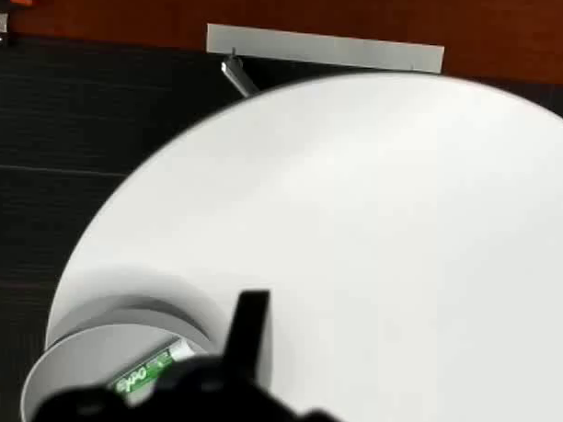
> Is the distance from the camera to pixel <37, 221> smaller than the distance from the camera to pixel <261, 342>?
No
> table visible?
Yes
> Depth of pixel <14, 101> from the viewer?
127 centimetres
